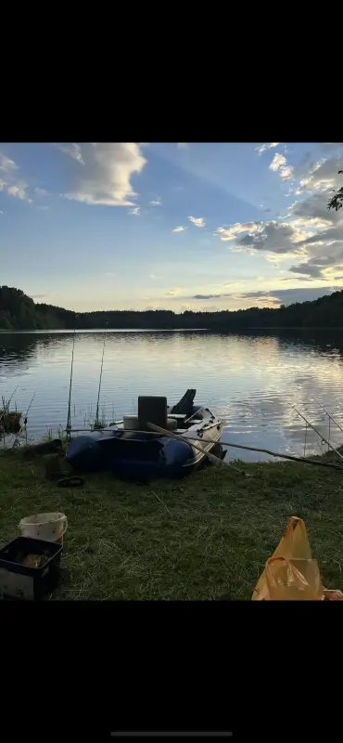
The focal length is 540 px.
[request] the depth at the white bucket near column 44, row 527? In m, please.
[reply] Approximately 3.40 m.
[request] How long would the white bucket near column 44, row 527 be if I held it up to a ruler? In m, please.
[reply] Approximately 0.31 m.
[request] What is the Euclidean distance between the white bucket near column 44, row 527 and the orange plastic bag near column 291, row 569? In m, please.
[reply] Approximately 1.63 m.
